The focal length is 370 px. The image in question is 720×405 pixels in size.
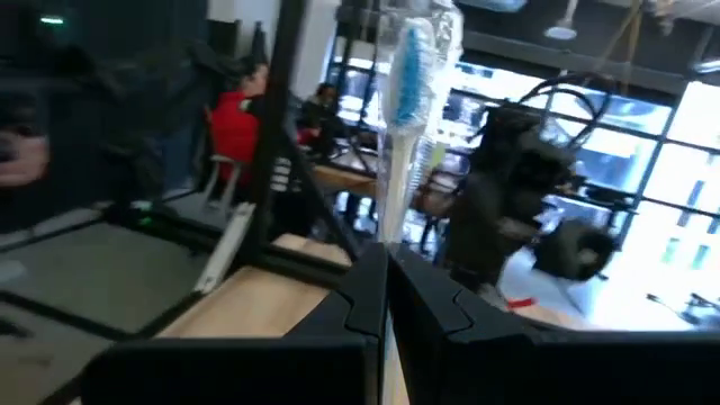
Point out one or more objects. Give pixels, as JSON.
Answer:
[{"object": "wrapped blue-bristled toothbrush", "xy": [403, 68]}]

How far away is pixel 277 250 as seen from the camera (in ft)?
2.171

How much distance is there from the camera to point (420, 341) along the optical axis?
2.82 inches

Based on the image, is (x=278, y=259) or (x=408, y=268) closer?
(x=408, y=268)

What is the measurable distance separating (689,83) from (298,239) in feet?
15.880

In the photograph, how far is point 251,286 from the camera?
1.842 ft

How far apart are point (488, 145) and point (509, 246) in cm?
14.7

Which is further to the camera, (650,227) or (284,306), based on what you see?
(650,227)

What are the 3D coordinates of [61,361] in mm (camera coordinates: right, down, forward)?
(-287, 158, 352)

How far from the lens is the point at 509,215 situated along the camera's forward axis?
1.682ft

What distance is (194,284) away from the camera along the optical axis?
0.531m

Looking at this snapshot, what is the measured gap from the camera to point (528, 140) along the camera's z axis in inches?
18.95

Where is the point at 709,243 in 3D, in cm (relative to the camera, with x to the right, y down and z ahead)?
(380.2, 48.3, 392.9)

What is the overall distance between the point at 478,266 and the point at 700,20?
4.839 metres

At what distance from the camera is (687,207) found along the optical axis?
158.99 inches

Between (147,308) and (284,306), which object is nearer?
(147,308)

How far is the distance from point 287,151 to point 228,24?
3341 mm

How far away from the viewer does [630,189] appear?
416.4cm
